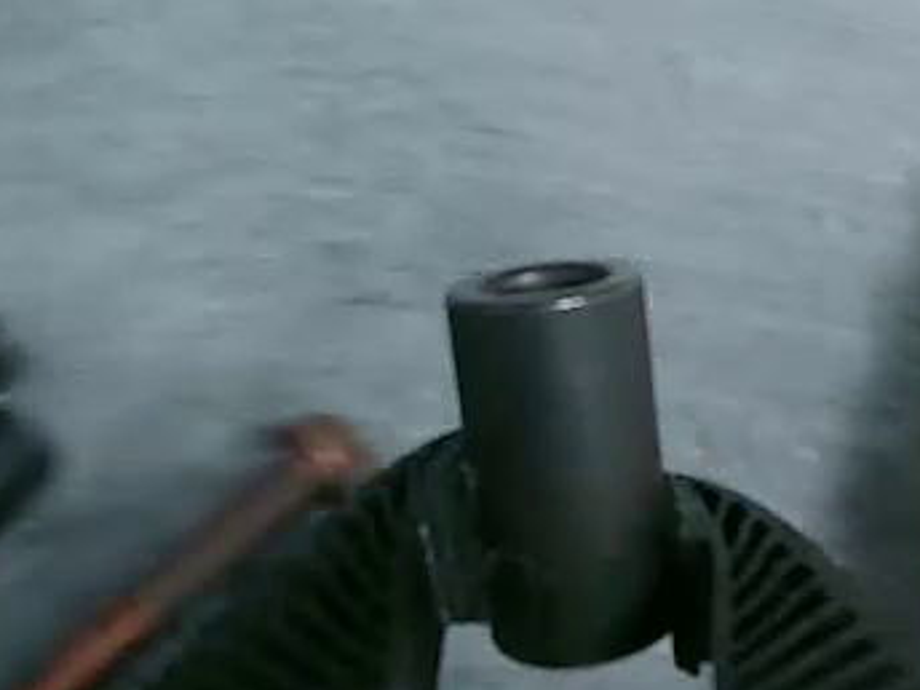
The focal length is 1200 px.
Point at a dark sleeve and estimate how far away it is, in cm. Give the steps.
Location: (552, 389)
Edge pixels: (542, 262), (586, 664)
Apparent size = √((586 − 542)² + (664 − 262)²) = 404 px
Actual size ≈ 3.8 cm
Distance from the camera = focal length × actual size ÷ apparent size = 1200 × 3.8 ÷ 404 = 11.3 cm
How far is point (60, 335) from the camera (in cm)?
25.3
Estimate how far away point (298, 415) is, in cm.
24.5
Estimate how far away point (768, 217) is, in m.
0.313
